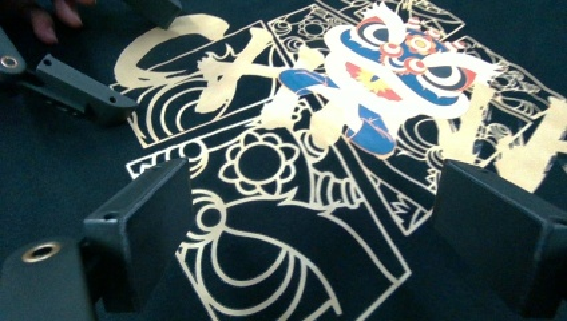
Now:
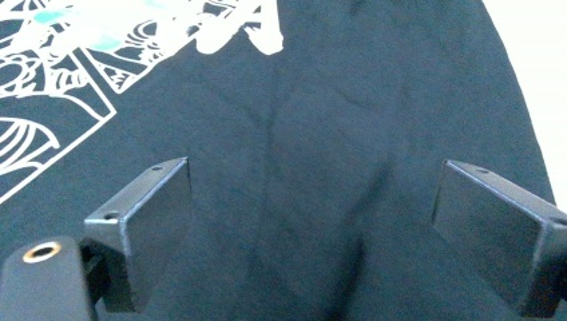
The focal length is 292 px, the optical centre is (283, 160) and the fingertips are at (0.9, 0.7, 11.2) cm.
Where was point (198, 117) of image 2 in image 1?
out of view
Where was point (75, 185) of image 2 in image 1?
out of view
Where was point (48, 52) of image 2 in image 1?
[307, 139]
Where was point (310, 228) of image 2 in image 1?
out of view
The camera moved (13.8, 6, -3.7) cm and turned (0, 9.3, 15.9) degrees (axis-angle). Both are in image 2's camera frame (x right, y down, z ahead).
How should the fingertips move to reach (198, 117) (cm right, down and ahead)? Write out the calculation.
Match in image 1: out of view, so can't triangulate
Estimated depth ≈ 16.4 cm
Right of the camera = (x - centre x) * depth / focal length = (198 - 283) * 16.4 / 292 = -4.8 cm
Down from the camera = (y - centre y) * depth / focal length = (117 - 160) * 16.4 / 292 = -2.4 cm
From the fingertips = (right, down, depth) - fingertips = (-4.8, -2.4, 16.4) - (0.9, 0.7, 11.2) = (-5.7, -3.1, 5.2) cm
Would closing now pinch that exact spot? no
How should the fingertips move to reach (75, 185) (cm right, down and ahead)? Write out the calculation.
Match in image 1: out of view, so can't triangulate
Estimated depth ≈ 14.1 cm
Right of the camera = (x - centre x) * depth / focal length = (75 - 283) * 14.1 / 292 = -10.0 cm
Down from the camera = (y - centre y) * depth / focal length = (185 - 160) * 14.1 / 292 = 1.2 cm
From the fingertips = (right, down, depth) - fingertips = (-10.0, 1.2, 14.1) - (0.9, 0.7, 11.2) = (-10.9, 0.5, 2.9) cm
Would closing now pinch that exact spot? no
